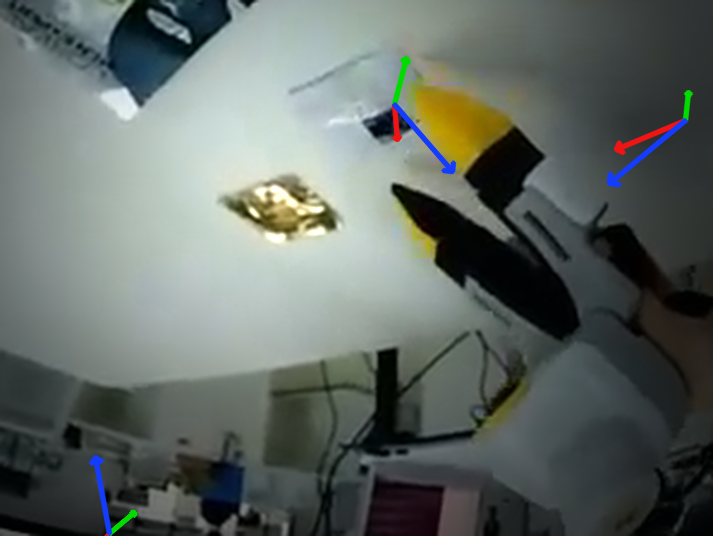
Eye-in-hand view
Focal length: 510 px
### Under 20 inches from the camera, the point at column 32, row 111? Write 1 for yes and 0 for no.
1

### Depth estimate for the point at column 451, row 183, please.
about 12.3 inches

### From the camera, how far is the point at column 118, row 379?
about 37.4 inches

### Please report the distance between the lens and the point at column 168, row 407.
about 99.7 inches

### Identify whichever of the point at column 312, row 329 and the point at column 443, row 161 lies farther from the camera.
the point at column 312, row 329

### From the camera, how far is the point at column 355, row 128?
about 10.5 inches

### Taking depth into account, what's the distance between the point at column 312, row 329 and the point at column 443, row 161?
about 12.7 inches

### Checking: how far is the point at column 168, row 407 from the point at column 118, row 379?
about 68.8 inches

